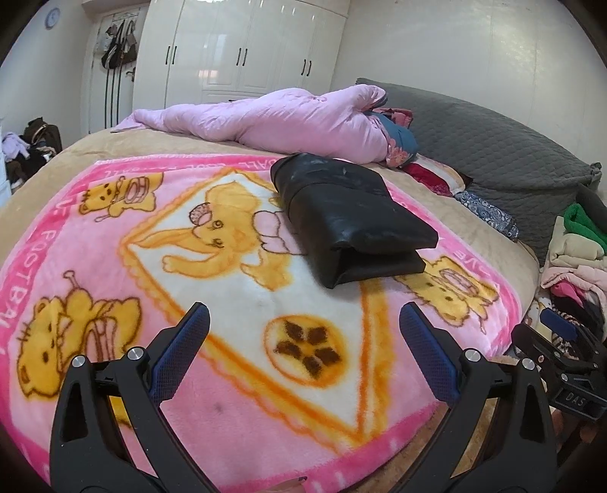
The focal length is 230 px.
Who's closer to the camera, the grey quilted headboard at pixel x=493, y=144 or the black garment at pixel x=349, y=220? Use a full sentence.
For the grey quilted headboard at pixel x=493, y=144 versus the black garment at pixel x=349, y=220, closer to the camera is the black garment.
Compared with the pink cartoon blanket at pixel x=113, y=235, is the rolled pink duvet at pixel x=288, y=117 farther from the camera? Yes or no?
Yes.
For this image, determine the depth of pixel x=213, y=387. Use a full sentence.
From where the picture was taken, pixel x=213, y=387 is about 0.170 m away.
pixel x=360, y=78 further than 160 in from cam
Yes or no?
No.
